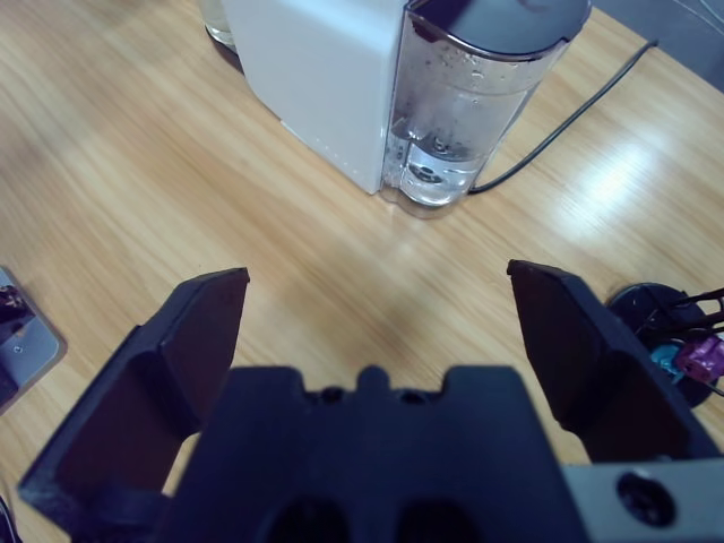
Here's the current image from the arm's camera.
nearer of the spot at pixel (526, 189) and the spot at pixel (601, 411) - The spot at pixel (601, 411)
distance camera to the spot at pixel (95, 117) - 32.9 cm
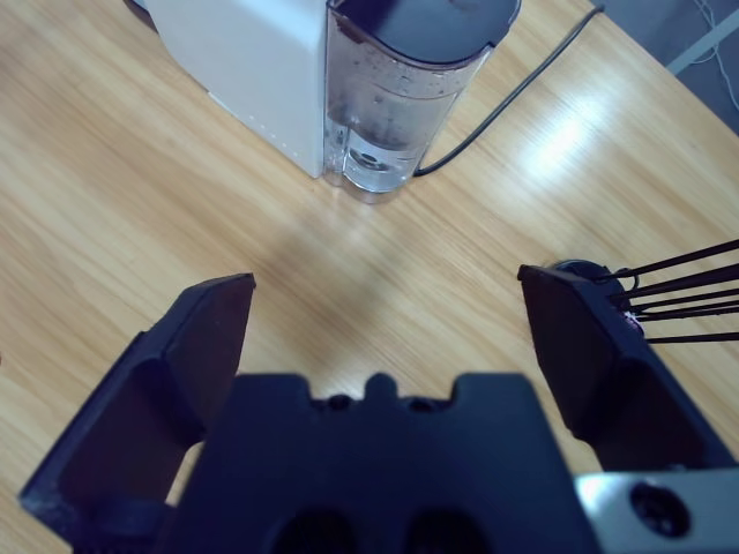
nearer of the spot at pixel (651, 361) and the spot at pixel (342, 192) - The spot at pixel (651, 361)
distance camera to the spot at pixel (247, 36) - 20.4 cm
